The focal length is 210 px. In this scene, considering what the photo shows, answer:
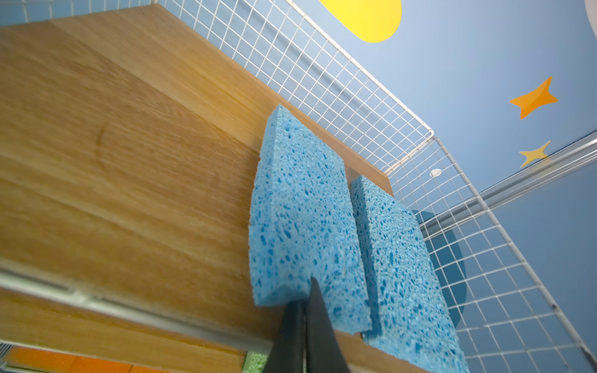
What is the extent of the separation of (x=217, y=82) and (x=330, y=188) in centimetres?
11.8

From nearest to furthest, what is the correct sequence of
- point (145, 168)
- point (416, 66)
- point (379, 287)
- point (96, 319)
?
point (145, 168) < point (379, 287) < point (96, 319) < point (416, 66)

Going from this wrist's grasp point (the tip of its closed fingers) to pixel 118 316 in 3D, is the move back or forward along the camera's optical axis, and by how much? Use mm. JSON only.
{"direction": "back", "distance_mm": 20}

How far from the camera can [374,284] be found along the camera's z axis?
12.0 centimetres

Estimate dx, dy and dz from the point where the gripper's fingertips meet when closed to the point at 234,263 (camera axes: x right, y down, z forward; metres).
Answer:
(-0.029, -0.011, 0.001)

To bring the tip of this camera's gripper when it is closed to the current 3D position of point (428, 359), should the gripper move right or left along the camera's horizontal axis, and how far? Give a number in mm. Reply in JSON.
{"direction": "right", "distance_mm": 72}

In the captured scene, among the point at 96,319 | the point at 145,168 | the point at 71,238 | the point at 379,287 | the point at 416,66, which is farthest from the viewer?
the point at 416,66

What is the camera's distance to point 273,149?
0.11 metres

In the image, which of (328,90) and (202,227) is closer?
(202,227)

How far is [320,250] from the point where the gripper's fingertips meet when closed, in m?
0.02

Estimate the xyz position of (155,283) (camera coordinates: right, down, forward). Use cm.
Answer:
(-5.3, 3.9, 7.6)

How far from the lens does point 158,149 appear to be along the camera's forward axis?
0.342ft

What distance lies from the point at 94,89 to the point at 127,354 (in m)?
0.19

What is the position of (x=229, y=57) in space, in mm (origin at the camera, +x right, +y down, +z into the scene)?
(-68, -100, 199)

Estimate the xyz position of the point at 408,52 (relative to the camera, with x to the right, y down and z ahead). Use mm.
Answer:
(165, -168, 321)

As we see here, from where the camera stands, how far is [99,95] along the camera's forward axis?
102mm

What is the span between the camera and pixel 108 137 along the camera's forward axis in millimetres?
94

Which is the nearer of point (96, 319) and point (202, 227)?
point (202, 227)

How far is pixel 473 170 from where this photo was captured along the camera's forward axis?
0.48 m

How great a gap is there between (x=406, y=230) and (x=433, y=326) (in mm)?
64

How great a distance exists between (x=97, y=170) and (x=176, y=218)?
34 millimetres

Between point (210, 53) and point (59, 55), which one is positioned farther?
point (210, 53)

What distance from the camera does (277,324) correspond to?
71 millimetres

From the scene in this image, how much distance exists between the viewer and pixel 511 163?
0.46 meters

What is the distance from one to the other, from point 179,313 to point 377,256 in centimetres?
10.9

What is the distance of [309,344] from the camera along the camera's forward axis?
6.4 centimetres
